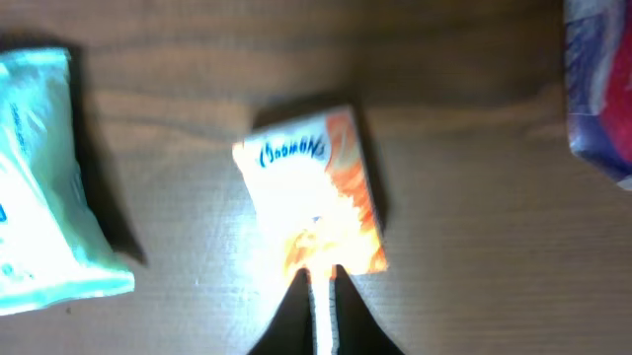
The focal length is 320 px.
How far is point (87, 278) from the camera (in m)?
0.162
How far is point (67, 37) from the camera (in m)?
0.155
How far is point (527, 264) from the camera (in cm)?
16.7
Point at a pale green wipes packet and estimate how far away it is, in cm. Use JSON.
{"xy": [60, 264], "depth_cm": 15.0}
